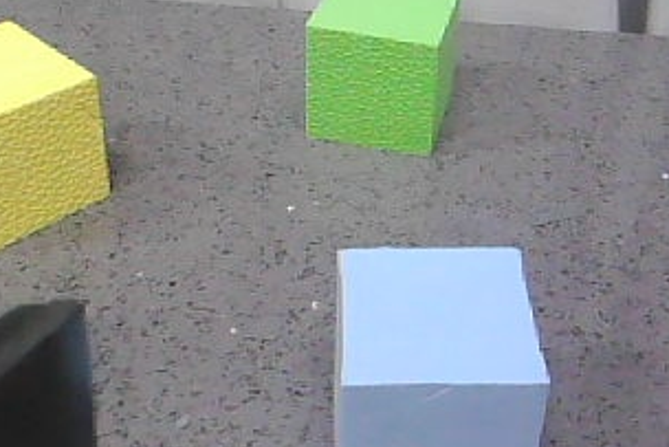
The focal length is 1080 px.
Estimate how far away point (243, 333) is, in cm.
39.9
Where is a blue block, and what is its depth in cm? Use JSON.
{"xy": [441, 373], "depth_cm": 30.7}
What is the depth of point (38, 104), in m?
0.412
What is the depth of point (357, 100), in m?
0.490
